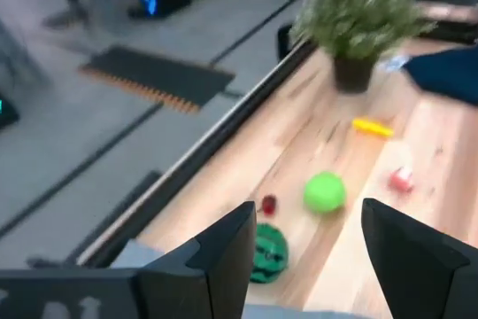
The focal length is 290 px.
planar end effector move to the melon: 2 centimeters to the left / 12 centimeters down.
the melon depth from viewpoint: 29 centimeters.
